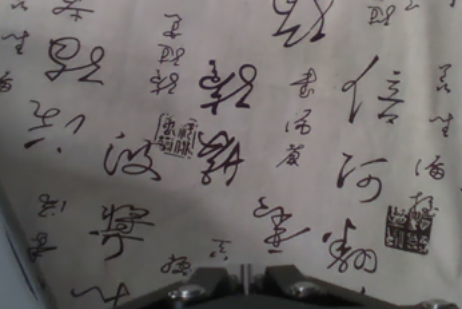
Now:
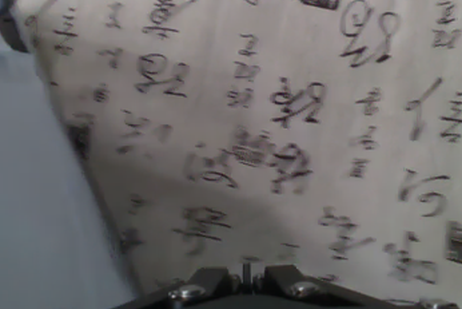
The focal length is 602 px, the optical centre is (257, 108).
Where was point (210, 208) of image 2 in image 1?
[132, 205]
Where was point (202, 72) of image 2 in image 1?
[121, 57]
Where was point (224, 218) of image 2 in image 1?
[148, 216]
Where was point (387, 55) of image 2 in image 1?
[322, 33]
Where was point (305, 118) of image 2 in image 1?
[235, 103]
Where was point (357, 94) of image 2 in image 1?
[291, 75]
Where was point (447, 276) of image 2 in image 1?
[387, 263]
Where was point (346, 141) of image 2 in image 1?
[280, 126]
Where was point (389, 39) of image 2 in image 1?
[323, 16]
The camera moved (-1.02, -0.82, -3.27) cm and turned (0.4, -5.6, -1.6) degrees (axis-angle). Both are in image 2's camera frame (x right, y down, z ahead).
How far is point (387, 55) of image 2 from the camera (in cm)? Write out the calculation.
Same point in image 1: (322, 33)
Lens distortion: small
Corrected for the turn = (322, 33) rotated by (-0.4, 5.6, 1.6) degrees = (384, 39)
Disparity in y = 39 - 55 = -16 px
Pixels from centre = 39 - 108 = -69 px
Depth = (focal length · move down - pixels from centre · move ahead) / disparity = (602 · (-0.82) - (-69) · (-3.27)) / (-16) = (-493.64 - 225.63) / (-16) = -719.27 / (-16) = 45.0 cm
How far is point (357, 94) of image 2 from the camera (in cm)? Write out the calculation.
Same point in image 1: (291, 75)
Lens distortion: small
Corrected for the turn = (291, 75) rotated by (-0.4, 5.6, 1.6) degrees = (351, 81)
Disparity in y = 81 - 94 = -13 px
Pixels from centre = 81 - 108 = -27 px
Depth = (focal length · move down - pixels from centre · move ahead) / disparity = (602 · (-0.82) - (-27) · (-3.27)) / (-13) = (-493.64 - 88.29) / (-13) = -581.93 / (-13) = 44.8 cm
